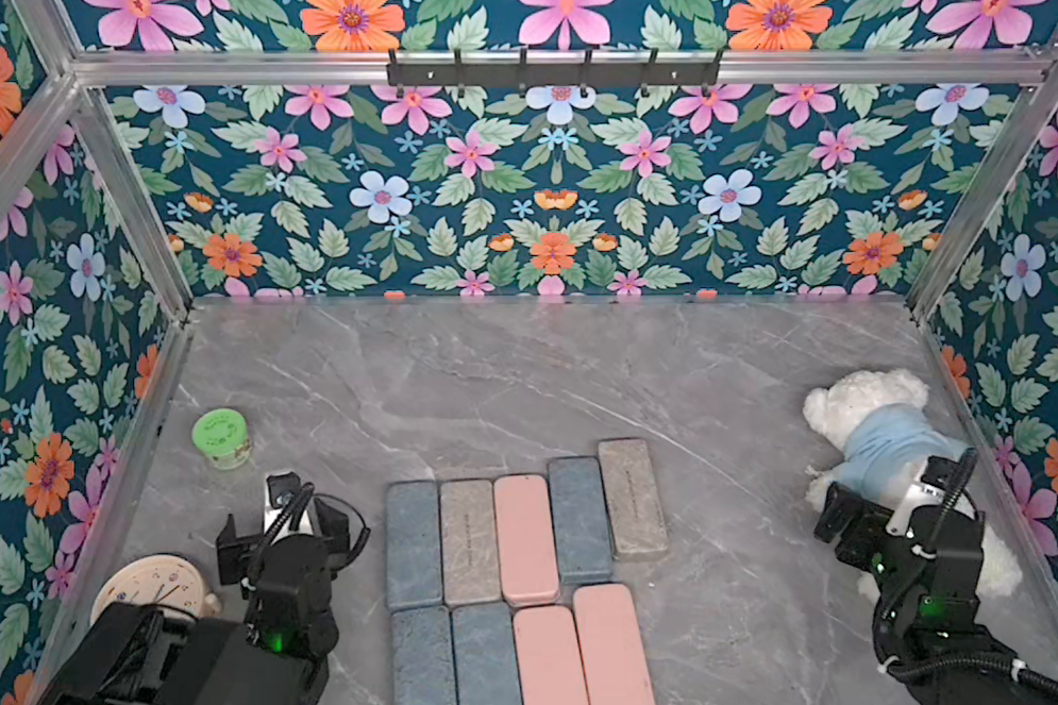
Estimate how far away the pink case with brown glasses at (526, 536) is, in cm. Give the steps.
True size ≈ 16.1 cm
Edges: (520, 472), (532, 600)
Apparent size = √((532 - 520)² + (600 - 472)²) = 129 px
Focal length ≈ 780 px
Depth = focal length · true size / apparent size = 780 · 16.1 / 129 = 97.3 cm
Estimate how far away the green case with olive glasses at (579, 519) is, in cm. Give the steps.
True size ≈ 16.5 cm
Edges: (570, 455), (588, 583)
Apparent size = √((588 - 570)² + (583 - 455)²) = 129 px
Depth = focal length · true size / apparent size = 780 · 16.5 / 129 = 99.8 cm
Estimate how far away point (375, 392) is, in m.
1.116
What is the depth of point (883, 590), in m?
0.753
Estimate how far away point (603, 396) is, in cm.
111.0
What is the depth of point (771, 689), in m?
0.854
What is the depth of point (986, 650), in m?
0.640
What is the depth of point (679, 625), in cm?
90.3
